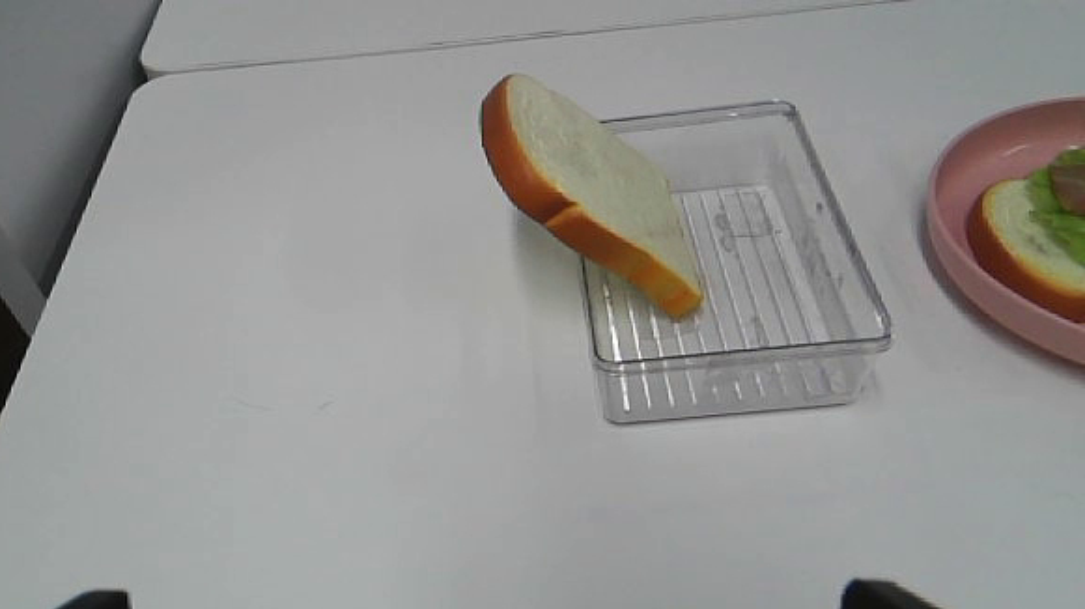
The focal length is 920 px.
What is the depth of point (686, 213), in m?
0.543
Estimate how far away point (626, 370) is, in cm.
41.6
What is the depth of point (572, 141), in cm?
46.4
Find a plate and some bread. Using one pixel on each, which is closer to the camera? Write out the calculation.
Plate: at (1016, 141), depth ≈ 53.4 cm
Bread: at (568, 172), depth ≈ 44.1 cm
Comparison: 44.1 < 53.4
Answer: bread
